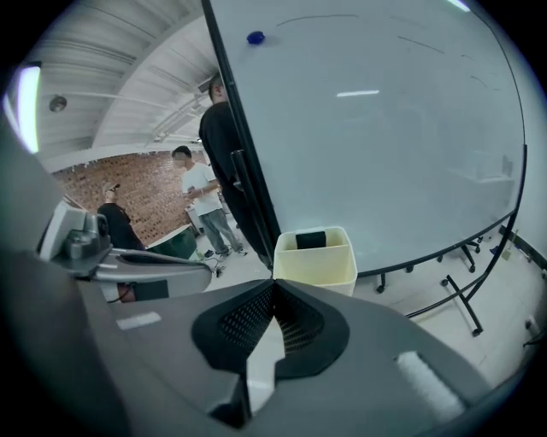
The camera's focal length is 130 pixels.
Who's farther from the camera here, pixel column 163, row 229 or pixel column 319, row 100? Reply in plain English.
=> Farther: pixel column 163, row 229
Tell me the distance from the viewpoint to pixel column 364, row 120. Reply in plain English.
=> I'd say 0.15m.
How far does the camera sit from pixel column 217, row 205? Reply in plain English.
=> It's about 1.64m away.
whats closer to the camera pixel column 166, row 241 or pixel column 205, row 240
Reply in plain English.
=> It looks like pixel column 166, row 241 is nearer.
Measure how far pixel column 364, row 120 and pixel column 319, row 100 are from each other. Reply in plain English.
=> ~0.08m
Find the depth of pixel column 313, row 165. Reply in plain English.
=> Depth: 0.20m.
